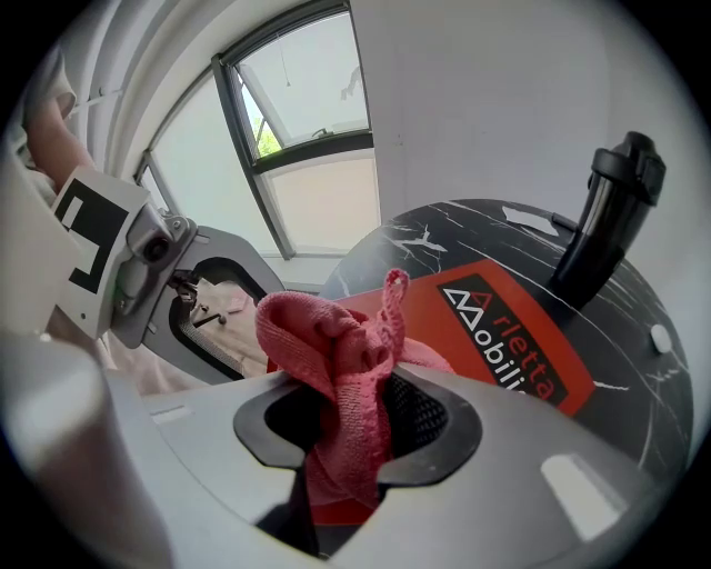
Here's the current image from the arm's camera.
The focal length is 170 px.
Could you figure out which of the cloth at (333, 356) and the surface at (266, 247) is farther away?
The surface at (266, 247).
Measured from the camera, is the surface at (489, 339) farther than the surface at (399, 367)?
Yes.
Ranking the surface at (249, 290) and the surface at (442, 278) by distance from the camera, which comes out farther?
The surface at (442, 278).
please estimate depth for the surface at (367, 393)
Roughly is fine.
Approx. 7 centimeters.
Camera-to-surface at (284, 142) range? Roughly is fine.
Approx. 105 centimeters.
